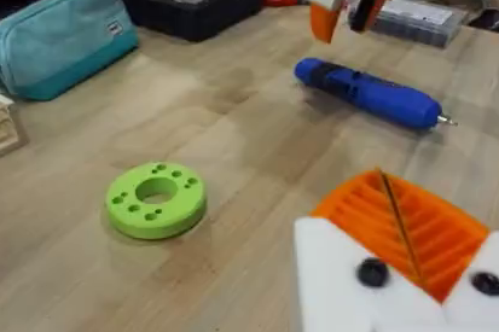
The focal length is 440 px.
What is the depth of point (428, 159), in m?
0.502
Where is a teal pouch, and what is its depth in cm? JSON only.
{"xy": [64, 38], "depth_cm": 56.9}
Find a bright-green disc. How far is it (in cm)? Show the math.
Position in the image: (155, 196)
Endpoints: (105, 200), (204, 200)
Span in pixels = 204 − 105 = 99 px
Actual span ≈ 8.7 cm
Depth = focal length × actual span / span in pixels = 440 × 8.7 / 99 = 38.7 cm
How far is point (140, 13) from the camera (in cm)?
74.7
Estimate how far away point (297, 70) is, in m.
0.614
